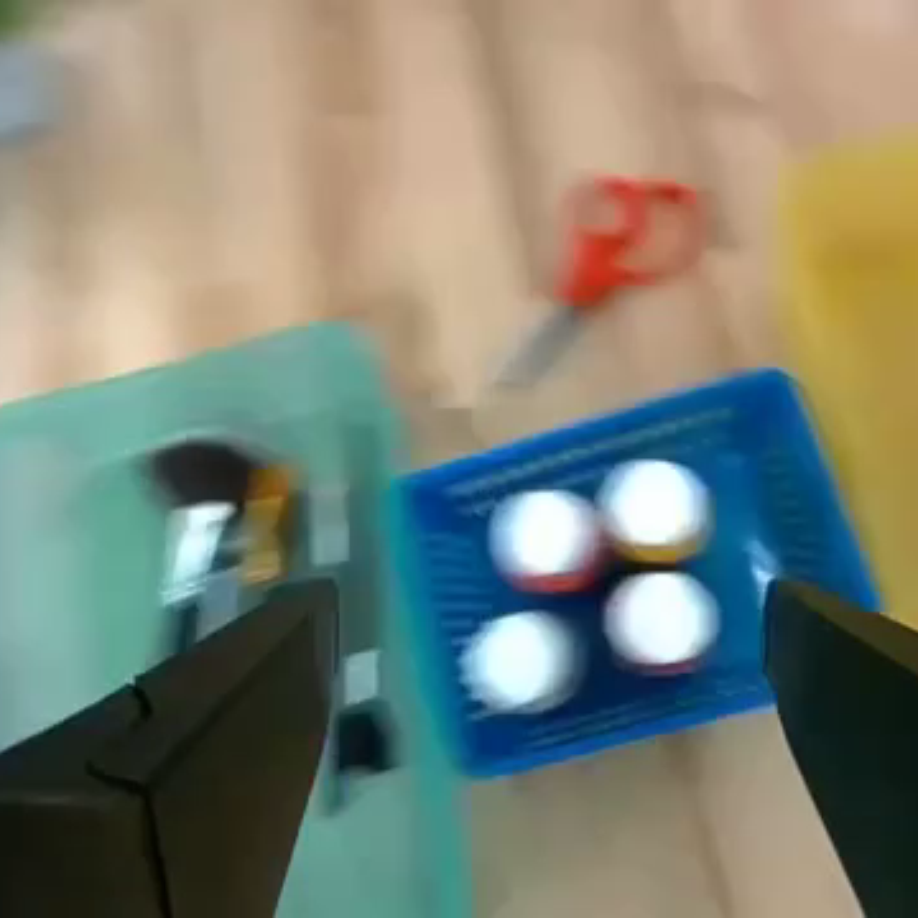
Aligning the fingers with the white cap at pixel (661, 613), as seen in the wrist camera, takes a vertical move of 6.7 centimetres down.
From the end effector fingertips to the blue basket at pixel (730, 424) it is 24.0 centimetres.
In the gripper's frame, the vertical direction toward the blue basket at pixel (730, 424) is down.
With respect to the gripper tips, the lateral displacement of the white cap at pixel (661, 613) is 4.3 centimetres right.
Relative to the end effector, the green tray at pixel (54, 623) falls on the left.
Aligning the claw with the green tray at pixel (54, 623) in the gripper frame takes 21.2 centimetres left and 14.7 centimetres down.
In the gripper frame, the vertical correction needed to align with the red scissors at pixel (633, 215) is 3.5 centimetres up.
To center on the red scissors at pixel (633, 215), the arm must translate right.
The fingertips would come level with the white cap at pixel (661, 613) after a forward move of 11.7 centimetres.
